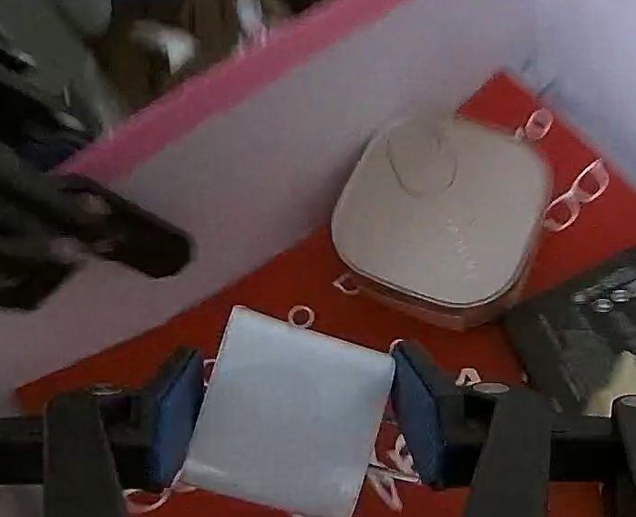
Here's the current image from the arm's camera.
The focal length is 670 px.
Can you tell if the pink box @ (304, 58) is more than 0.31 meters away from the camera?
A: No
B: Yes
Answer: A
Which is farther from the spot the photo was taken from, pixel (159, 25) or pixel (247, 141)?
A: pixel (159, 25)
B: pixel (247, 141)
Answer: A
Tell which is farther away: pixel (195, 271) or pixel (238, 462).
A: pixel (238, 462)
B: pixel (195, 271)
Answer: B
Estimate the camera's range to pixel (543, 209).
A: 1.003 meters
B: 0.111 meters
C: 0.481 meters
D: 0.231 meters
Answer: D
Depth reading at pixel (601, 9)?
A: 0.127 meters
B: 0.076 meters
C: 0.356 meters
D: 0.213 meters
Answer: D
what depth is pixel (162, 356) at
A: 0.154 meters
B: 0.249 meters
Answer: B
How far is pixel (543, 209) from the pink box @ (304, 58)?
A: 0.201 meters
B: 0.407 meters
C: 0.099 meters
D: 0.824 meters
Answer: C
